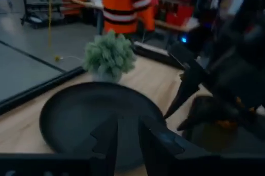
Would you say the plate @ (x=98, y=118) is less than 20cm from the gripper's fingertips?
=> nope
